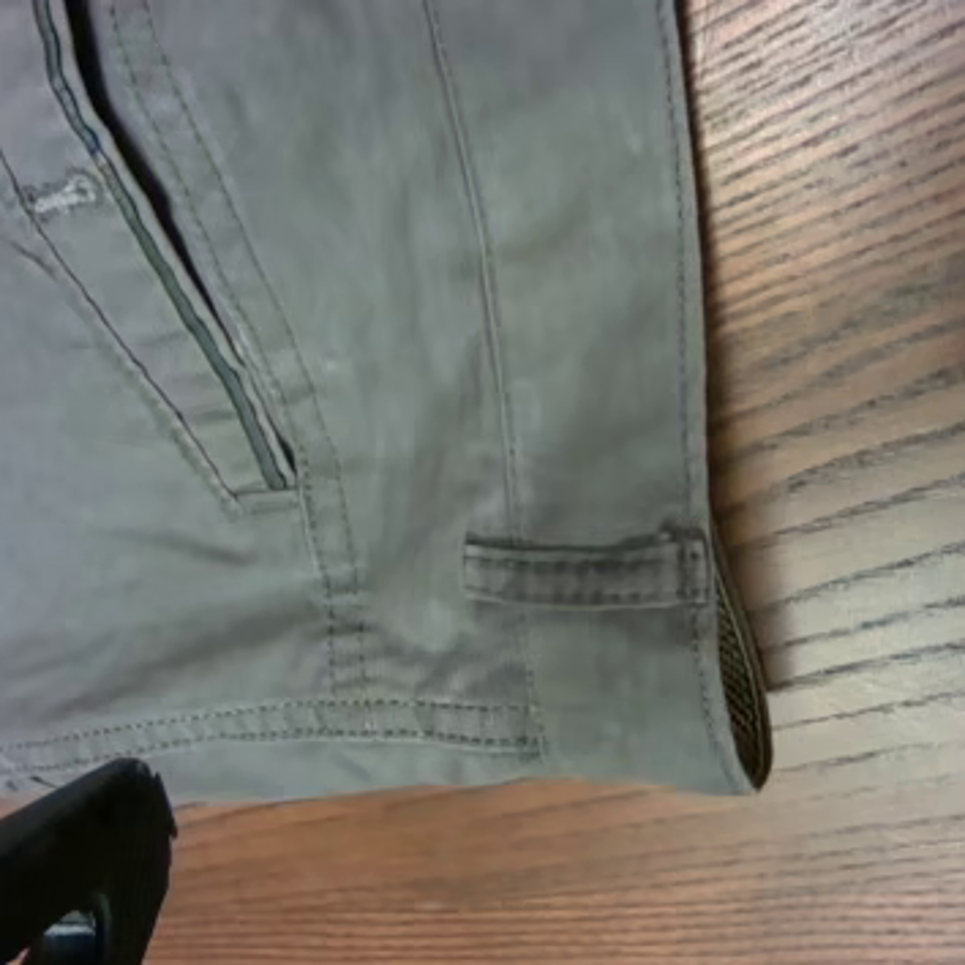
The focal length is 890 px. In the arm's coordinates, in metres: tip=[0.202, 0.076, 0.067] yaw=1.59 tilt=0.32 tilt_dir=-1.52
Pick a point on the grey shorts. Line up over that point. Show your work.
Grey shorts: at (211, 301)
Where the gripper would land: (713, 519)
Gap right in the image ≈ -0.108 m
Gap up in the image ≈ 0.029 m
Image right, in the arm's axes = (cos(yaw), sin(yaw)) = (cos(1.59), sin(1.59)) = (-0.019, 1.000)
Image up, in the arm's axes = (-sin(yaw), cos(yaw)) = (-1.000, -0.019)
Move = gap right × image right + gap up × image up = -0.108 × (-0.019, 1.000) + 0.029 × (-1.000, -0.019) = (-0.027, -0.109) m
New position = tip + move = (0.202, 0.076) + (-0.027, -0.109) = (0.175, -0.033) m
Length of the move = √((-0.027)² + (-0.109)²) = 0.112 m
Lined up to begin with (within 0.02 m)? 0.112 ≥ 0.02, so no
